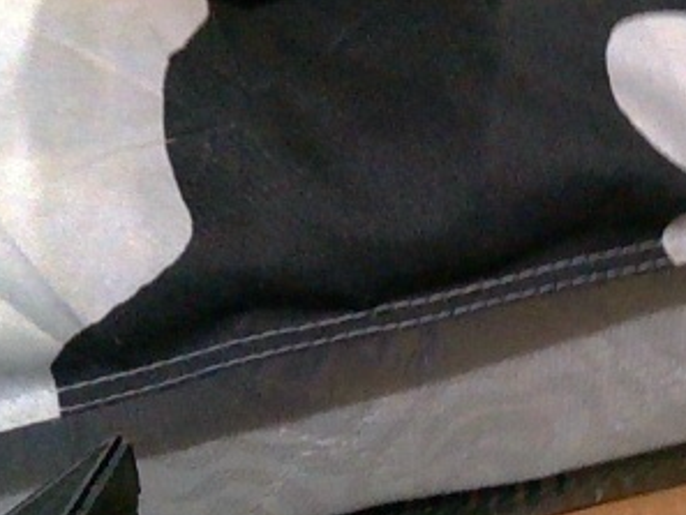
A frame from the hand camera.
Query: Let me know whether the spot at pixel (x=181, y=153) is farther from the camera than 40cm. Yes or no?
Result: No.
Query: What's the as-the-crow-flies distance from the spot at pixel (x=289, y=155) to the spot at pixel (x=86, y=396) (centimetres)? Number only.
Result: 5.8
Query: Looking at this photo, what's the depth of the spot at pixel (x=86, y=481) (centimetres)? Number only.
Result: 9.2
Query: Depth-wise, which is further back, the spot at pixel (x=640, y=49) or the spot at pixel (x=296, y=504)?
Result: spot at pixel (x=296, y=504)
